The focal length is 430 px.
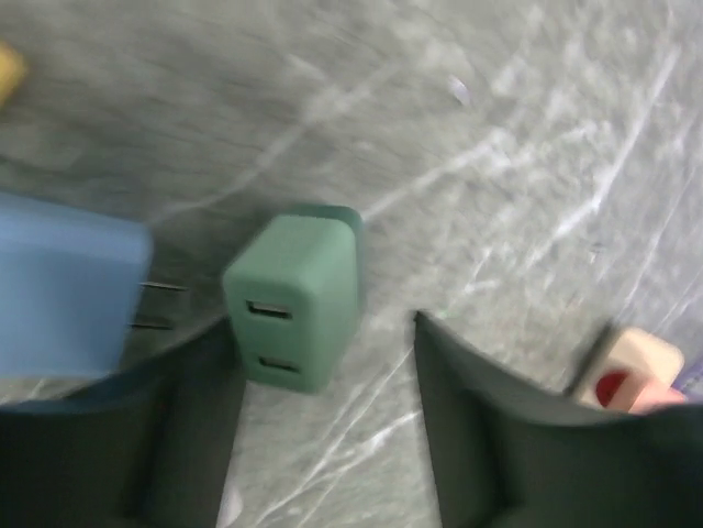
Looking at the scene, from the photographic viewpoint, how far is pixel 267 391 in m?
0.179

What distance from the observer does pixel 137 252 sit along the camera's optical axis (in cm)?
10.7

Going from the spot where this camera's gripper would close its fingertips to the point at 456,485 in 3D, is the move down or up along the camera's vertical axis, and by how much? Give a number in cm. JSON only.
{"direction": "down", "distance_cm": 2.3}

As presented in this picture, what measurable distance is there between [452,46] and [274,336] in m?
0.128

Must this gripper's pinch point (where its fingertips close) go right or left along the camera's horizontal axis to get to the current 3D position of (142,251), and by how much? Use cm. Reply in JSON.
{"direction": "left", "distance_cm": 4.7}

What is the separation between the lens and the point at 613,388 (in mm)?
312

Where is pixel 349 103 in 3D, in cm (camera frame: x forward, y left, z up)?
(14.9, 0.0, 5.6)

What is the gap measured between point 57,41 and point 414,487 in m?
0.287

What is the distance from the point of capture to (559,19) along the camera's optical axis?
0.611 ft

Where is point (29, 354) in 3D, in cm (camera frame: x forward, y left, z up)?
(10.0, 7.5, -2.1)

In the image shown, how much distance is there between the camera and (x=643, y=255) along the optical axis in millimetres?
329

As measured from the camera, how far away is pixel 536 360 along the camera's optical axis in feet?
0.983

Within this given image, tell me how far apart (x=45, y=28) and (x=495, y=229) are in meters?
0.191

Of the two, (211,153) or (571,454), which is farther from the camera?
(211,153)

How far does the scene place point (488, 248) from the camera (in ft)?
0.726

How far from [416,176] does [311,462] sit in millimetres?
146

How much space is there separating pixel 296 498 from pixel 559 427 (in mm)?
209

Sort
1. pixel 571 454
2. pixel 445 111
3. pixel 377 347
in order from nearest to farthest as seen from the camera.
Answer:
pixel 571 454, pixel 445 111, pixel 377 347

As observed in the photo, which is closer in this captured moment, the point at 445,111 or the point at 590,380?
the point at 445,111

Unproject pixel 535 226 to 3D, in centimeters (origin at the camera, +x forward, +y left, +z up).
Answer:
(23.6, -10.2, 2.2)

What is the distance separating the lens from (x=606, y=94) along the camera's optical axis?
22.5cm

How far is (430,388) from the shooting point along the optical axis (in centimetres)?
10.8

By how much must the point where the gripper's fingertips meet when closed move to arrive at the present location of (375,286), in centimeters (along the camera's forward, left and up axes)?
(3.9, -1.7, 0.9)

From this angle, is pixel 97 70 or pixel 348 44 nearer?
pixel 97 70

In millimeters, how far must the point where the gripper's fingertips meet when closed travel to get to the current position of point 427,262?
70

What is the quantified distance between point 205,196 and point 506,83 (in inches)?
5.35

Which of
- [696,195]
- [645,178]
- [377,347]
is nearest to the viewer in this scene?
[377,347]
